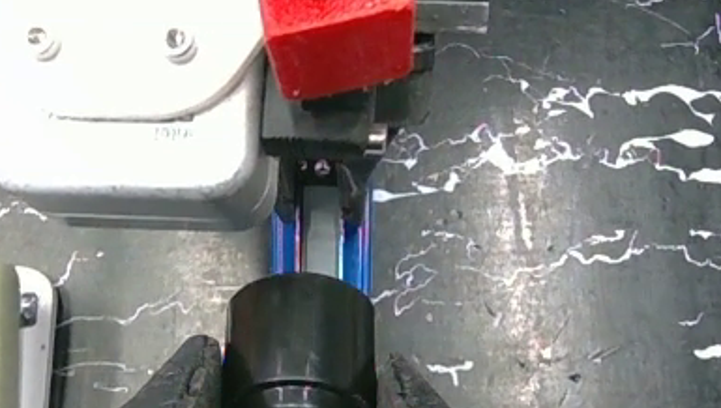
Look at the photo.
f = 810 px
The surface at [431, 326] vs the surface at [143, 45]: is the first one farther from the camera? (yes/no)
yes
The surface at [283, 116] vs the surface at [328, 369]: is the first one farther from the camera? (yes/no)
no
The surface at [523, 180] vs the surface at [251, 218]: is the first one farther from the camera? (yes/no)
yes
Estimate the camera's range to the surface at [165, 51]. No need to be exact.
110 millimeters
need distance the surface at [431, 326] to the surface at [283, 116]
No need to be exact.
189 millimeters
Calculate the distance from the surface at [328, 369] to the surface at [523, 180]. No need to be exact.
187 millimeters
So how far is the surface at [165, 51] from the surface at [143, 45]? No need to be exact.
4 millimeters
